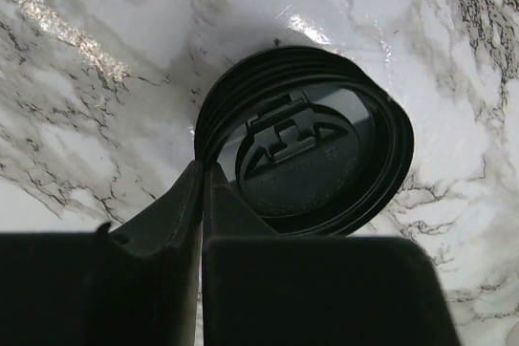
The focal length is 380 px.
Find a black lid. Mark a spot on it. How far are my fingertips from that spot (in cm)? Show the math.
Where the fingertips would meet: pixel (204, 170), depth ≈ 14.9 cm
Black lid: pixel (310, 141), depth ≈ 17.0 cm
Forward = object depth - fingertip depth = 17.0 - 14.9 = 2.1 cm
Right of the fingertips ≈ 4.7 cm
Down from the fingertips ≈ -1.0 cm
Distance = √(forward² + right² + down²) = √(2.1² + 4.7² + (-1.0)²) = 5.2 cm
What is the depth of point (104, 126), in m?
0.19
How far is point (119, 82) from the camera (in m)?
0.18
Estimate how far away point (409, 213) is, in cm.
23.3
